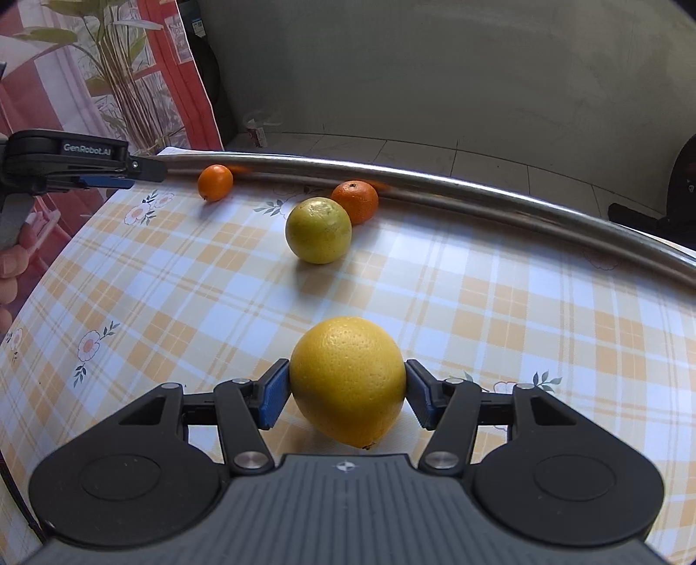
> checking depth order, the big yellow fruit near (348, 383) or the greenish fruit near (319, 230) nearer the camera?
Weighing the big yellow fruit near (348, 383) against the greenish fruit near (319, 230) for camera distance, the nearer is the big yellow fruit.
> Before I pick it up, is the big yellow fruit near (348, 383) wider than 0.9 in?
yes
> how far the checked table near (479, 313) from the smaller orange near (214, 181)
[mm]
distance from the checked table near (479, 313) to the smaller orange near (214, 181) is roughly 263 mm
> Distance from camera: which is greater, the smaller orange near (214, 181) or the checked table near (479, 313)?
For the smaller orange near (214, 181) versus the checked table near (479, 313), the deeper object is the smaller orange.
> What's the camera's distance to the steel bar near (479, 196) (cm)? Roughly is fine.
Measured from the camera, the steel bar near (479, 196) is 24 cm away.
